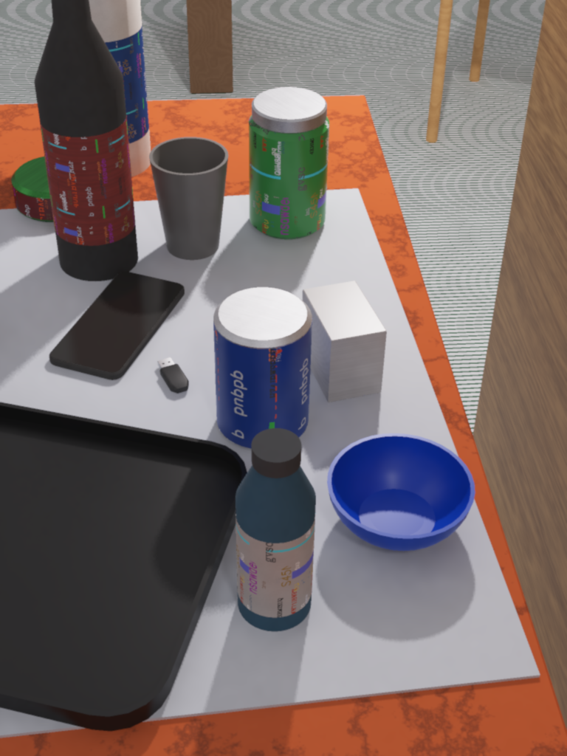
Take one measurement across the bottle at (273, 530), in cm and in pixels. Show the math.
Physical size ≈ 4.8 cm
Endpoints: (236, 530), (314, 530)
Size in the image = 314 - 236 = 78 px
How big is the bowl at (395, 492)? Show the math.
Physical size ≈ 10.3 cm
Endpoints: (328, 492), (474, 492)
Size in the image = 474 - 328 = 146 px
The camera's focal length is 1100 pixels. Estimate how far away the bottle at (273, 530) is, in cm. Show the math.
Distance = focal length * physical size / size in the image = 1100 * 4.8 / 78 = 67.7 cm
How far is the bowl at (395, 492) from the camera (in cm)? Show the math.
Distance = focal length * physical size / size in the image = 1100 * 10.3 / 146 = 77.6 cm
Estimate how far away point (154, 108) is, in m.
1.324
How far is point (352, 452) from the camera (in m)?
0.816
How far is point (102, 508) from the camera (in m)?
0.811
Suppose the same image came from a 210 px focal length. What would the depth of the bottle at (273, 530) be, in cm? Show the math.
Distance = focal length * physical size / size in the image = 210 * 4.8 / 78 = 12.9 cm
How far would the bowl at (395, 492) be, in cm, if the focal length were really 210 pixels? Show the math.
Distance = focal length * physical size / size in the image = 210 * 10.3 / 146 = 14.8 cm
